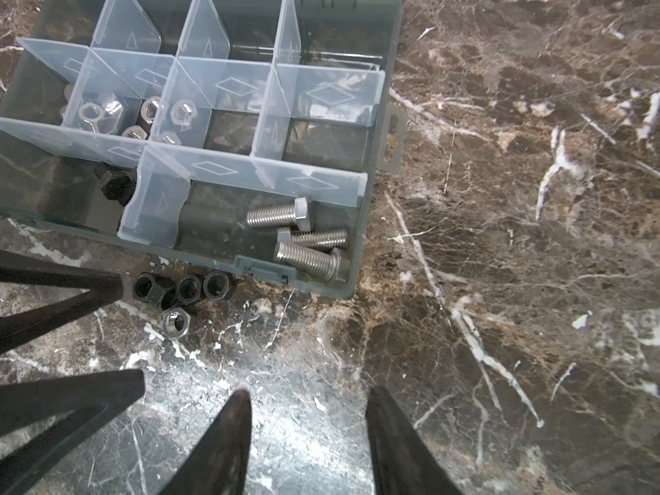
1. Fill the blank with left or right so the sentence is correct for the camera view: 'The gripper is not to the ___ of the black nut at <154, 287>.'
Left.
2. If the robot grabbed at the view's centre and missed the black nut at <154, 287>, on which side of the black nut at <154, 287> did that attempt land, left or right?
Right.
